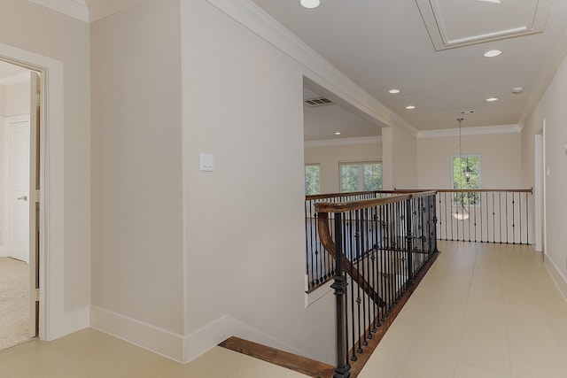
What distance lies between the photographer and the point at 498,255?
5320mm

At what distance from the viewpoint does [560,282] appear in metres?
3.63

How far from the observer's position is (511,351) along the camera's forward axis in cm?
235

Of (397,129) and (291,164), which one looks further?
(397,129)

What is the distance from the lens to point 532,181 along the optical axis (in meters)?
6.16

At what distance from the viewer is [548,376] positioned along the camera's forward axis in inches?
80.7

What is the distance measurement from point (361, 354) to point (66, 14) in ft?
10.7

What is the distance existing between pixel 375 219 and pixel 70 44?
2657mm

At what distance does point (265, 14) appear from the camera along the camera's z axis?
285 cm

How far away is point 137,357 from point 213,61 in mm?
2067

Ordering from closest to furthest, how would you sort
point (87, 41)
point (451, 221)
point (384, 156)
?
1. point (87, 41)
2. point (384, 156)
3. point (451, 221)

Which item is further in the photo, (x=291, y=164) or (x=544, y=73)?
(x=544, y=73)

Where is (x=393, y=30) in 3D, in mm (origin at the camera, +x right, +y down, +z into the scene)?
(1022, -1469, 3143)

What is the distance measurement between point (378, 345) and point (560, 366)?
3.63 feet

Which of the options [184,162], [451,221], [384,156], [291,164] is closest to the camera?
[184,162]

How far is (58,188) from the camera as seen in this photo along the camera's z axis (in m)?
2.48

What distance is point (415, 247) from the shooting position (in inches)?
162

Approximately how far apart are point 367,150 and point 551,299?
24.6 ft

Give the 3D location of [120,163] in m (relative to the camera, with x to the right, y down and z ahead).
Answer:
(-1.21, -0.19, 2.51)

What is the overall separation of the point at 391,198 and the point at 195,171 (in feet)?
5.33

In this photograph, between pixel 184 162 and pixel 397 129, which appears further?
pixel 397 129

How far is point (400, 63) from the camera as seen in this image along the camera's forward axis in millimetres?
3982

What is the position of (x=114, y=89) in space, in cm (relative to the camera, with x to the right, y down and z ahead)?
(-127, -74, 255)
